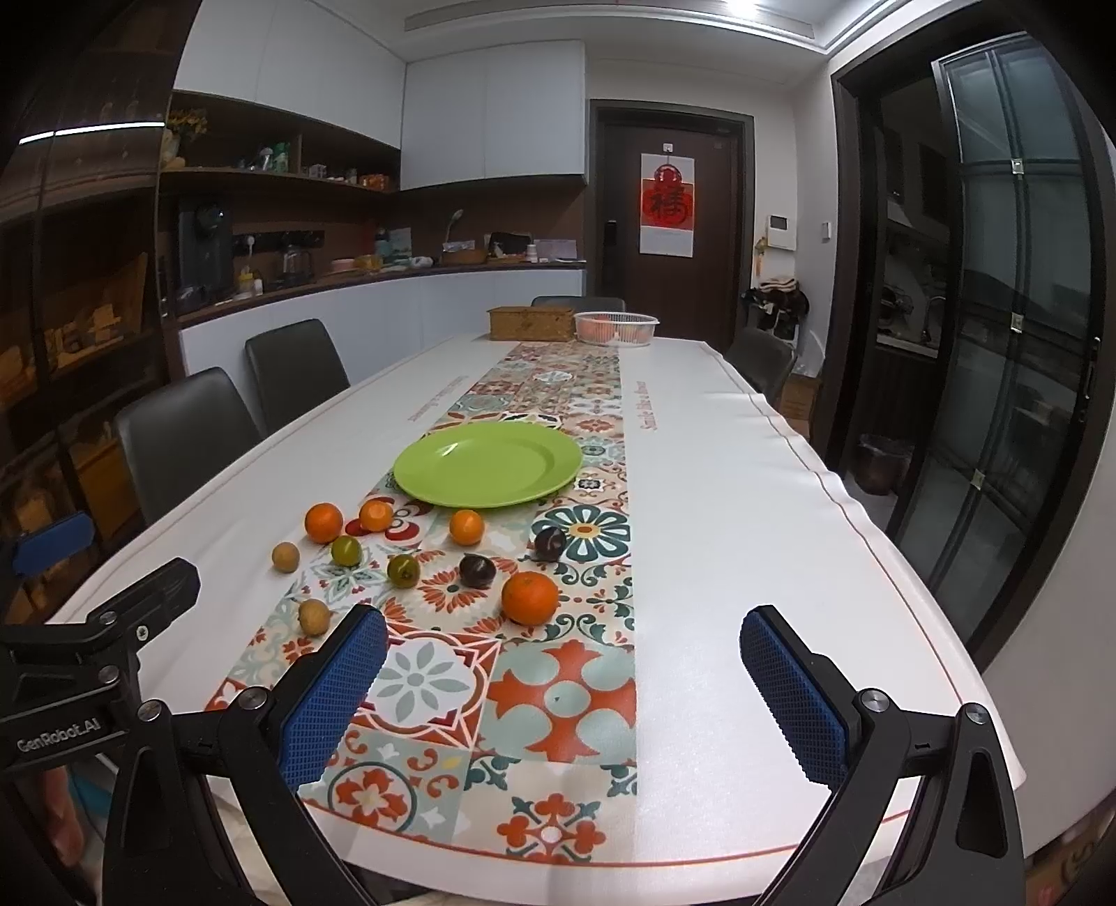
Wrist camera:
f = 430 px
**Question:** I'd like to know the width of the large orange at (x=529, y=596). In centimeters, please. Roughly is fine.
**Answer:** 4 cm, roughly.

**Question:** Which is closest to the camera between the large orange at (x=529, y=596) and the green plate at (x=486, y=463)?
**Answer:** The nearer one is the large orange.

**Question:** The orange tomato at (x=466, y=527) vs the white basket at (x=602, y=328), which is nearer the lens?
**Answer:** Should be the orange tomato.

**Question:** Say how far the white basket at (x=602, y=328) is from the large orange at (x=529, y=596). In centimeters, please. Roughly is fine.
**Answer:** 107 cm

